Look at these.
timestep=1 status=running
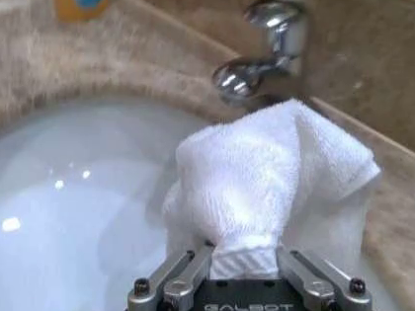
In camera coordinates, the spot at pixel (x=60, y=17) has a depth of twenty-one inches.
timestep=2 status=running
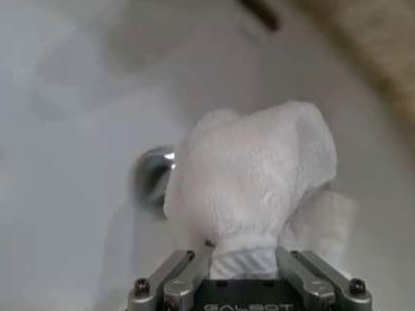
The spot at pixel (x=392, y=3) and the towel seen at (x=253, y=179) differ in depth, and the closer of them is the towel seen at (x=253, y=179).
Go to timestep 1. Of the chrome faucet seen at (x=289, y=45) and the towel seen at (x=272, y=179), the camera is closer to the towel.
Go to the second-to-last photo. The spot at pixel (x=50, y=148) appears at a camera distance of seventeen inches.
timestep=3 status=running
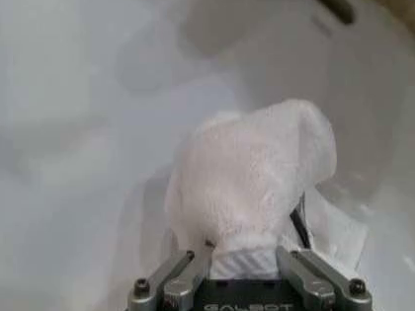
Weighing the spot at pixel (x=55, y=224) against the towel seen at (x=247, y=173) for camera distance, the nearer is the towel seen at (x=247, y=173).
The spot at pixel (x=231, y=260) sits six inches from the camera.
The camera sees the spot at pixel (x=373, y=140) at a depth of eleven inches.
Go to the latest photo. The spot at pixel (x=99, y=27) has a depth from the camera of twelve inches.
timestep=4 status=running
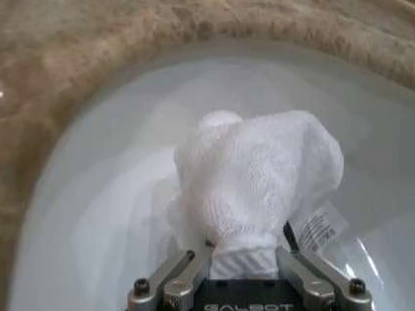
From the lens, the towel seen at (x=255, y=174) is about seven inches away.
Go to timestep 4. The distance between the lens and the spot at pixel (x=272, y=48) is twelve inches.
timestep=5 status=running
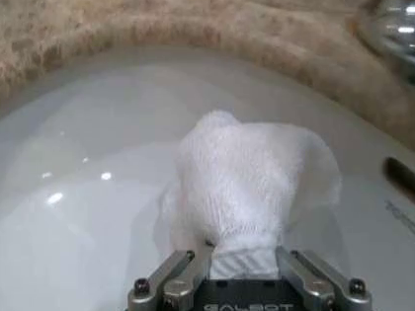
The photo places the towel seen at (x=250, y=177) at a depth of seven inches.
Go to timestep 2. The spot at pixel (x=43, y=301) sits nine inches from the camera.
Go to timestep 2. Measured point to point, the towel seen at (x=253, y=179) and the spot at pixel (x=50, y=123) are eight inches apart.
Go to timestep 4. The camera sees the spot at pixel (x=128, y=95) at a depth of ten inches.
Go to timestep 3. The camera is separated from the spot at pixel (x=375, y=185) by eleven inches.
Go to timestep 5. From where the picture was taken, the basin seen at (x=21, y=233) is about ten inches away.
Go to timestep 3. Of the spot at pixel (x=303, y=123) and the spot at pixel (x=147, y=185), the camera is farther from the spot at pixel (x=147, y=185).
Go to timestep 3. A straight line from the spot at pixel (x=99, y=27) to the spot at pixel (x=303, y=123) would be nine inches long.
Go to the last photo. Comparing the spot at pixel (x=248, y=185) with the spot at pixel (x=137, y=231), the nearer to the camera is the spot at pixel (x=248, y=185).
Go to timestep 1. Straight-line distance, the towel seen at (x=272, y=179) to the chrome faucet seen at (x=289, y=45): seven inches.
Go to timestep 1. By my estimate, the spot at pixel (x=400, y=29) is fourteen inches from the camera.
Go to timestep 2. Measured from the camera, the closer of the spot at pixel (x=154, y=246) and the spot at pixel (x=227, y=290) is the spot at pixel (x=227, y=290).
